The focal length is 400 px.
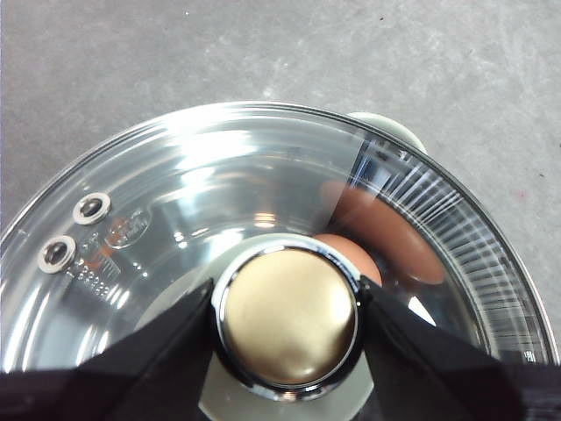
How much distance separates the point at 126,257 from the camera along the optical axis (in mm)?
189

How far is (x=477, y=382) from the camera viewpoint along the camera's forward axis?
66 millimetres

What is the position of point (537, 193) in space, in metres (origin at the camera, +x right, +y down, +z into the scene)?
(0.240, -0.017, 0.384)

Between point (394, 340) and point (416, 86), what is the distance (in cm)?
38.5

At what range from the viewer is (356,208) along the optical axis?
203mm

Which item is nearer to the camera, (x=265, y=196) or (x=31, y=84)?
(x=265, y=196)

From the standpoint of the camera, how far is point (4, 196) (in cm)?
32.4

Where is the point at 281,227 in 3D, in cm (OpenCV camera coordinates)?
(-0.3, 0.9, 21.1)

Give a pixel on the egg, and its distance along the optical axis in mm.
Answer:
(354, 253), 198 mm

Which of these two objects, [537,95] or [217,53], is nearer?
[217,53]

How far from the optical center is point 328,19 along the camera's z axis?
45.9 cm

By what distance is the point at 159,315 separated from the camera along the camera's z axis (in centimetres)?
10.4

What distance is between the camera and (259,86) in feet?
1.32

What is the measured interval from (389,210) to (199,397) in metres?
0.12

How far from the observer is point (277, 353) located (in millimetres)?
105

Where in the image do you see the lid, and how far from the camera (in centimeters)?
(157, 211), 19.3 centimeters

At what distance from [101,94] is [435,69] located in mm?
348

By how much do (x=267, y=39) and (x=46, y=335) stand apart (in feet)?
1.20

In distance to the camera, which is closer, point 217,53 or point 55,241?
point 55,241
